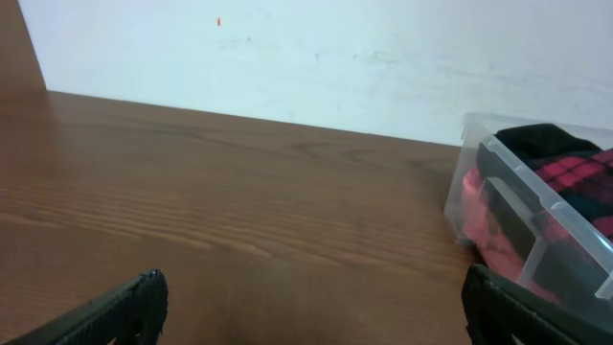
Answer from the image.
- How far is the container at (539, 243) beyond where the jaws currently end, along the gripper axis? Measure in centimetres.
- 12.1 centimetres
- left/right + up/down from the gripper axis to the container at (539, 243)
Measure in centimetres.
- right: 18.0 centimetres, down: 8.3 centimetres
